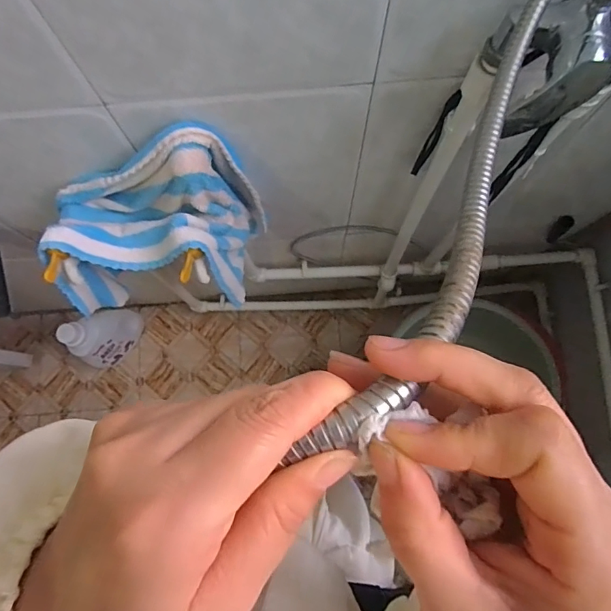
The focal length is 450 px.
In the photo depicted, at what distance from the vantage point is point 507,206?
82.0cm

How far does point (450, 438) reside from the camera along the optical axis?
12.8 centimetres

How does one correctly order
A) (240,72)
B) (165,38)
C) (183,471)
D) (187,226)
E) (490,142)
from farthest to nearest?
(187,226) → (240,72) → (165,38) → (490,142) → (183,471)

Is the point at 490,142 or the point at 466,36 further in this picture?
the point at 466,36

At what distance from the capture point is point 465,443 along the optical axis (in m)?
0.126

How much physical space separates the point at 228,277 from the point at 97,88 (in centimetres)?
30.7

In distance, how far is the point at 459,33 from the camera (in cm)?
43.5

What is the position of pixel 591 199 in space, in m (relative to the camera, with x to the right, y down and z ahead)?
(0.534, -0.198, 0.837)

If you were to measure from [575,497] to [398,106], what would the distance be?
50.4 centimetres

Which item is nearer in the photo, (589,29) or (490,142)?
(490,142)

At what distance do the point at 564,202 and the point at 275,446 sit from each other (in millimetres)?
901

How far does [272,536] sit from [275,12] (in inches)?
16.51

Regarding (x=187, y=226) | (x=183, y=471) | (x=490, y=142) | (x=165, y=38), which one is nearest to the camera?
(x=183, y=471)

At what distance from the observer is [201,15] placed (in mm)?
397

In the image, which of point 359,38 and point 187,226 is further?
point 187,226

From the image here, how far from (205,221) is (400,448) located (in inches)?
20.01

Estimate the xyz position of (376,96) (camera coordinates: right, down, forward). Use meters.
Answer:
(0.080, -0.237, 0.509)

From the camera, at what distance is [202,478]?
116 mm

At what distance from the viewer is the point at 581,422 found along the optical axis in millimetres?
1035

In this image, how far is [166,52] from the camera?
17.01 inches

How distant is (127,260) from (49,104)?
20.4cm

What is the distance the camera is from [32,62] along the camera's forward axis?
42.6cm

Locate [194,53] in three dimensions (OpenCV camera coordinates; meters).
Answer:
(-0.107, -0.244, 0.435)
